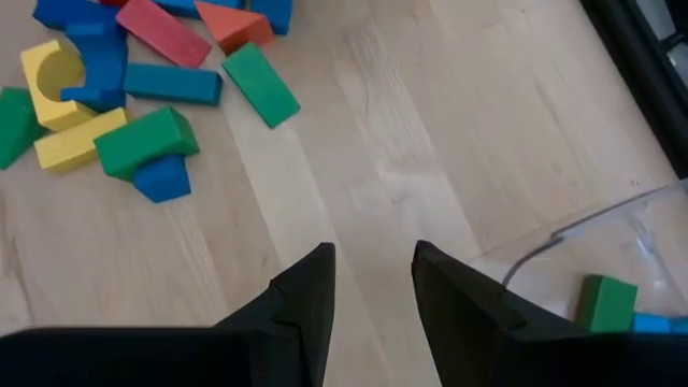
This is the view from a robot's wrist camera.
- the yellow block near (54, 68) left/right of gripper: left
- vertical error from the tool axis to the green block near (249, 70), wrist view (inches; use signs: + is down): -2.0
- the green block near (249, 70) left or right of hand: left
- left or right from the gripper to the blue block near (173, 84): left
